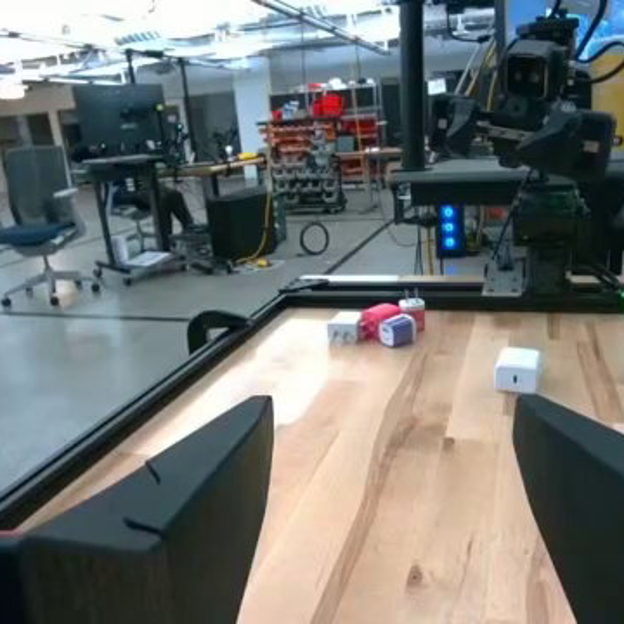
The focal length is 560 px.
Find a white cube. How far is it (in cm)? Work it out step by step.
Location: (520, 361)
Opposite edges: (515, 392), (520, 349)
Size in pixels = √((520 − 515)² + (392 − 349)²) = 43 px
Real size ≈ 4.2 cm
Distance = focal length × real size / size in pixels = 560 × 4.2 / 43 = 54.7 cm
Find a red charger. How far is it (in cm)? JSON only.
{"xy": [385, 311], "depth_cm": 68.1}
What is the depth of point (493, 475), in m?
0.41
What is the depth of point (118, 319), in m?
3.62
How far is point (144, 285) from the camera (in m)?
4.36
